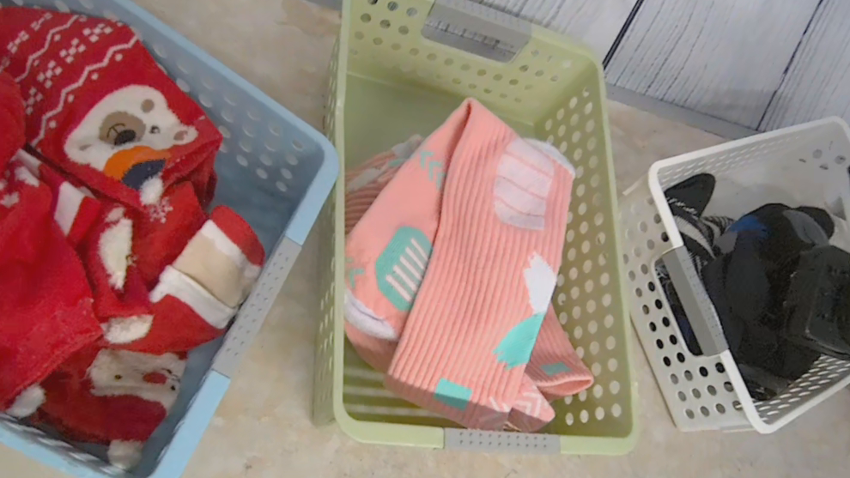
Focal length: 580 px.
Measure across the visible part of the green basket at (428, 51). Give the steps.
Physical size: about 29.0 cm
Opposite edges: (474, 449), (491, 10)
Size in the image = sqrt((491 - 474)^2 + (449 - 10)^2) = 439 px
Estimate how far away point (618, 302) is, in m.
0.40
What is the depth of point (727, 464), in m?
0.51
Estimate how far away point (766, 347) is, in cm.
44.0
